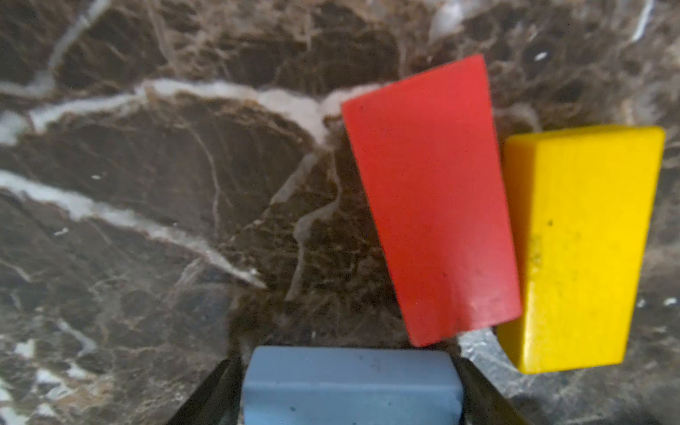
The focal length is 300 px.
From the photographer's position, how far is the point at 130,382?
10.0cm

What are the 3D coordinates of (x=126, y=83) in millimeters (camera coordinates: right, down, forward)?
(-51, -29, 73)

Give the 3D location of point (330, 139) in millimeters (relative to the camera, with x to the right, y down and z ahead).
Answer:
(-2, -17, 76)

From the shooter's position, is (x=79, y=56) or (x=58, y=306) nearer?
(x=79, y=56)

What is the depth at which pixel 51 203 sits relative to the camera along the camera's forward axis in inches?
3.21

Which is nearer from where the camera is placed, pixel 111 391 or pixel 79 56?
pixel 79 56

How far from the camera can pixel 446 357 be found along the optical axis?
92 millimetres

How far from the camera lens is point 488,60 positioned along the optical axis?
0.233 ft

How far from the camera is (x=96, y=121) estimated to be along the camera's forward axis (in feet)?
0.25

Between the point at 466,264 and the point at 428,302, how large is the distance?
0.041 ft

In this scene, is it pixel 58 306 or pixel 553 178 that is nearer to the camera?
pixel 553 178

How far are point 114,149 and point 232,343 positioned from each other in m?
0.06

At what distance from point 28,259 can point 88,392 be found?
0.149ft

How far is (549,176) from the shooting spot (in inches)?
2.56

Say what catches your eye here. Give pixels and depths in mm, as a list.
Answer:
- blue bar (351, 407): 83 mm
- red bar (430, 198): 66 mm
- yellow bar (578, 250): 70 mm

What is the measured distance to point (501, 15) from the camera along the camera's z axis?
68mm

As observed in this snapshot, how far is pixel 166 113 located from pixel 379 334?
0.08 meters

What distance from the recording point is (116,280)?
0.09 metres
